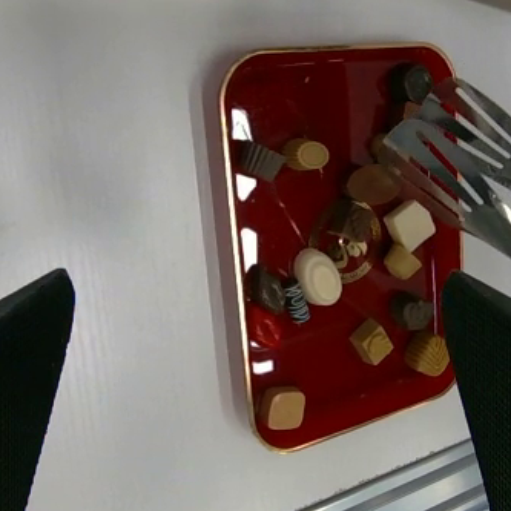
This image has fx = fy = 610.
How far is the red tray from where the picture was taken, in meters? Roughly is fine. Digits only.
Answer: 0.37
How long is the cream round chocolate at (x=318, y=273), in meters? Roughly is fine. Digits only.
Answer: 0.04
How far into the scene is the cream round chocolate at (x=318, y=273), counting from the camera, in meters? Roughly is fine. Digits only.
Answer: 0.37
